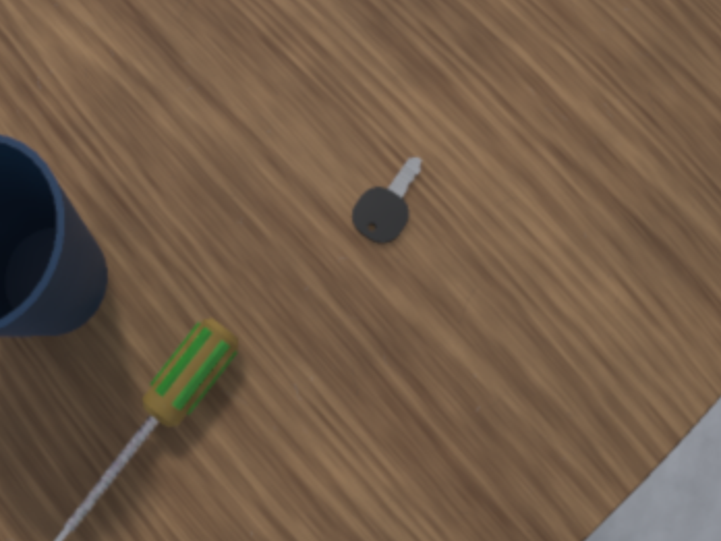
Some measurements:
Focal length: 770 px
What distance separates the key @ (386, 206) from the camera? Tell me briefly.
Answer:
Approximately 36.2 centimetres.
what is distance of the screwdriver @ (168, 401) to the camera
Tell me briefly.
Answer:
Somewhere near 32.4 centimetres.
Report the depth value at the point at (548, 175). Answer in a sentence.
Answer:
The point at (548, 175) sits about 37.1 centimetres away.
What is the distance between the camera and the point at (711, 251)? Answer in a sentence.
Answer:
It's roughly 36.6 centimetres from the lens.
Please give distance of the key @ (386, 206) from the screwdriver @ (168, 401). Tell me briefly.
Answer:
Close to 13.5 centimetres.
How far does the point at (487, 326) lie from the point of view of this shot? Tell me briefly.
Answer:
35.6 centimetres.
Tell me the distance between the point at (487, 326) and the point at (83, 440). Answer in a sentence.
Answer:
My estimate is 19.7 centimetres.
